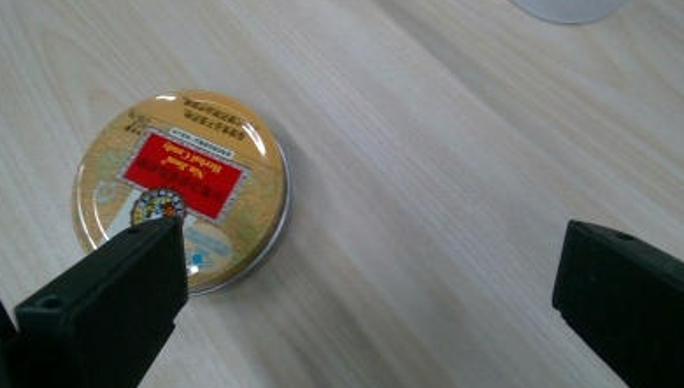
1. Compare point x=328, y=132 with point x=246, y=330: which one is closer to the camera?
1. point x=246, y=330
2. point x=328, y=132
1.
2. Find the distance between point x=302, y=280 and the camera.
1. 0.13 m
2. 0.08 m
1.
3. What's the depth to the tin near x=183, y=188?
1. 0.23 m
2. 0.06 m
3. 0.12 m
4. 0.42 m
3.
4. please estimate depth for point x=384, y=316
1. 0.19 m
2. 0.27 m
3. 0.39 m
4. 0.13 m
4.
5. How far from the camera would you say point x=200, y=106 is?
1. 0.13 m
2. 0.26 m
1.
6. Which of these two is further from the camera: point x=391, y=258, point x=591, y=67?
1. point x=591, y=67
2. point x=391, y=258
1.
